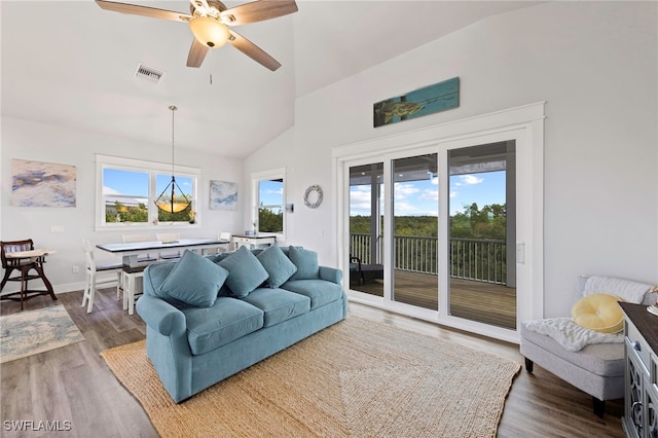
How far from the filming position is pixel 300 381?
87.2 inches

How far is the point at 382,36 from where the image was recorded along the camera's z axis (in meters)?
3.49

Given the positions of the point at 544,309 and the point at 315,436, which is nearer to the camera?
the point at 315,436

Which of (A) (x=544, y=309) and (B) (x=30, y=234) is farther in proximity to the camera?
(B) (x=30, y=234)

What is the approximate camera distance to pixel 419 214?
3713 millimetres

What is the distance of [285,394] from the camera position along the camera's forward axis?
2066 millimetres

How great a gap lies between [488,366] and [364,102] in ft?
11.7

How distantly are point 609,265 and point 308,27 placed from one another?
4067mm

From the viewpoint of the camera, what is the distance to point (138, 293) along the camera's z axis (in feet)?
13.5

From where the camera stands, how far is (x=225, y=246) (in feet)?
20.1

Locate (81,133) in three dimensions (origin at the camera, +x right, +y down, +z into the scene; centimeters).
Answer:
(-434, -151, 487)

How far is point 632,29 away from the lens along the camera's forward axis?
2.33 meters

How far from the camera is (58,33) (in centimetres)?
309

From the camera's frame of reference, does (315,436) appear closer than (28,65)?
Yes

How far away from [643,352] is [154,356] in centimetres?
318

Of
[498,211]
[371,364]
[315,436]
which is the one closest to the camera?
[315,436]

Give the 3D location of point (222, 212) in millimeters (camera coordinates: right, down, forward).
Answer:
(-2664, -167, 6945)

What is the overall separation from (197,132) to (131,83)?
5.36 feet

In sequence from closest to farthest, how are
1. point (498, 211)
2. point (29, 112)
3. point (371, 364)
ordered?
1. point (371, 364)
2. point (498, 211)
3. point (29, 112)

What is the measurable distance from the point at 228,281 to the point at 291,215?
11.0ft

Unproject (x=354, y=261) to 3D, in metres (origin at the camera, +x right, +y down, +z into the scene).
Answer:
(0.41, 0.69, 4.51)

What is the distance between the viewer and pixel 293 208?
17.3 feet

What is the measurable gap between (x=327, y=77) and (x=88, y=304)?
4.79 meters
